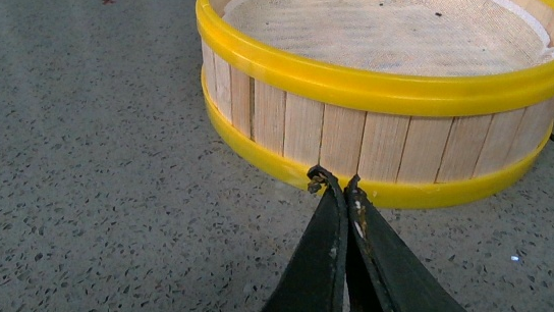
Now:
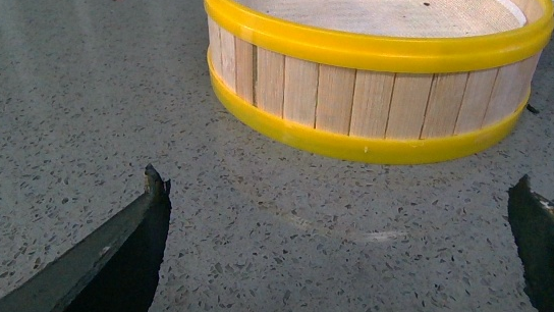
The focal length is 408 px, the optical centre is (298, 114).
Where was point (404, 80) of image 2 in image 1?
[421, 123]
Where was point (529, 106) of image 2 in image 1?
[551, 136]
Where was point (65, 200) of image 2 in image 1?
[39, 256]
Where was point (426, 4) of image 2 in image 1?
[438, 14]
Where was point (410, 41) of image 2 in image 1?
[429, 80]
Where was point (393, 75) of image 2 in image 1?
[408, 118]
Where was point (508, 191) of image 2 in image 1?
[533, 242]
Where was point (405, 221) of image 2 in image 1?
hidden
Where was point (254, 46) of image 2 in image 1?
[251, 78]
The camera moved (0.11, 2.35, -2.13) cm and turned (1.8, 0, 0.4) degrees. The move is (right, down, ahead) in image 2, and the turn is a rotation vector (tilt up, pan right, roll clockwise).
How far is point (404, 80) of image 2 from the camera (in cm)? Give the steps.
In image 1: (421, 123)
Lens distortion: small
Corrected for the turn = (421, 123) rotated by (-1.8, 0, -0.4) degrees = (421, 135)
Disparity in y = 135 - 80 = 55 px
Pixels from centre = 135 - 114 = 21 px
Depth = (focal length * move down - pixels from centre * move ahead) / disparity = (408 * 2.35 - 21 * (-2.13)) / 55 = (958.8 - (-44.73)) / 55 = 1003.53 / 55 = 18.2 cm
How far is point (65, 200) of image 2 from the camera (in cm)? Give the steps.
In image 1: (39, 256)
Lens distortion: small
Corrected for the turn = (39, 256) rotated by (-1.8, 0, -0.4) degrees = (37, 272)
Disparity in y = 272 - 200 = 72 px
Pixels from centre = 272 - 114 = 158 px
Depth = (focal length * move down - pixels from centre * move ahead) / disparity = (408 * 2.35 - 158 * (-2.13)) / 72 = (958.8 - (-336.54)) / 72 = 1295.34 / 72 = 18.0 cm
